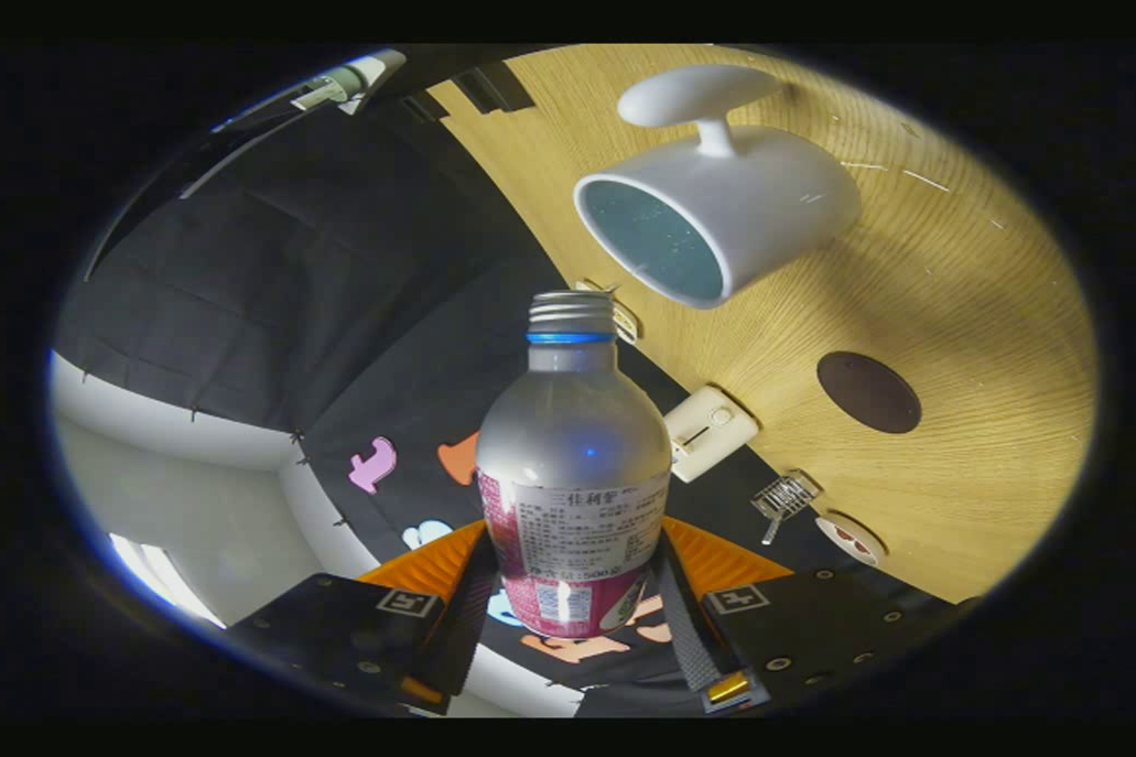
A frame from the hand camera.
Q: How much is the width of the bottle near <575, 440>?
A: 5.7 cm
